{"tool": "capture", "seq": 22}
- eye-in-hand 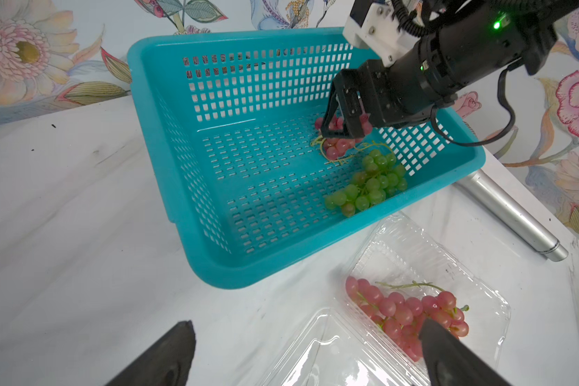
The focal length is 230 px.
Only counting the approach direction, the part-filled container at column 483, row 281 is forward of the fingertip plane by 18.6 centimetres.
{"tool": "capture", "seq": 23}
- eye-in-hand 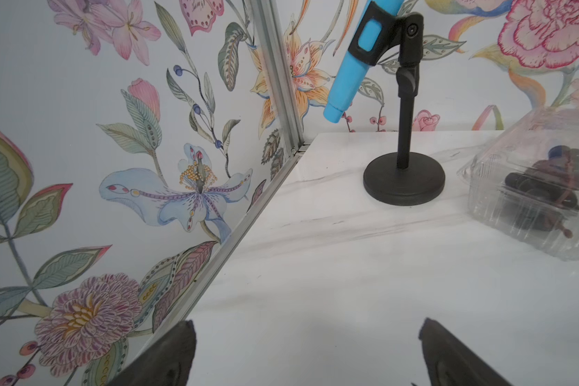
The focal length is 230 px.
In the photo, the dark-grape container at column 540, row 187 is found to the right of the gripper.
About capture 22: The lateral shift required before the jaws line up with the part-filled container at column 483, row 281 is 24.8 centimetres right.
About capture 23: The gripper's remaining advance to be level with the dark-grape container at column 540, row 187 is 13.4 centimetres.
